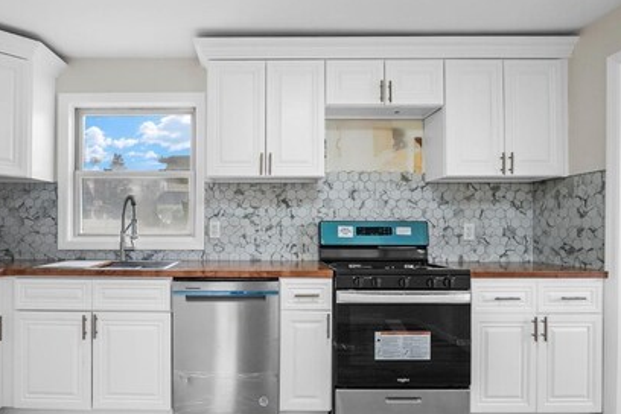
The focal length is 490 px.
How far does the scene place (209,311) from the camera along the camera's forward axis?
9.20 feet

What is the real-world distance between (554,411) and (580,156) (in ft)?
5.14

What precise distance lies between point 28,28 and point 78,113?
0.72 metres

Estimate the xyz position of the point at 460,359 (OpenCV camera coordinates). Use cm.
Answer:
(84, 88, 291)

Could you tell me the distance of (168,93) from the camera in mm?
3504

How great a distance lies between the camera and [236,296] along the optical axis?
2827 millimetres

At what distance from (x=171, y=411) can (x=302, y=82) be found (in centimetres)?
220

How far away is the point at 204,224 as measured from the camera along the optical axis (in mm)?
3491

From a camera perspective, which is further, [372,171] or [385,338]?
[372,171]

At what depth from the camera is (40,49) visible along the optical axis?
119 inches

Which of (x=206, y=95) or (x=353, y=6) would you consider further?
(x=206, y=95)

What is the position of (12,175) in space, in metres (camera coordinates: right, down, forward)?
(-1.89, -0.20, 2.96)

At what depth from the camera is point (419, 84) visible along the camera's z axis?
11.0ft

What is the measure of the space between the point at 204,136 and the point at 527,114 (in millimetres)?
2158

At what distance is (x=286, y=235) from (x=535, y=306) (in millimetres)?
1609

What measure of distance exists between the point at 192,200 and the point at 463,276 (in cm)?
189

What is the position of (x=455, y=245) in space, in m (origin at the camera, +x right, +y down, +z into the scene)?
(1.03, 0.29, 3.71)

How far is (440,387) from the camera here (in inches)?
113

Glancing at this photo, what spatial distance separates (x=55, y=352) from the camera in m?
2.70

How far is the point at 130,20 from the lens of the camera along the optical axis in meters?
2.90

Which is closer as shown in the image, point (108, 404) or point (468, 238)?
point (108, 404)
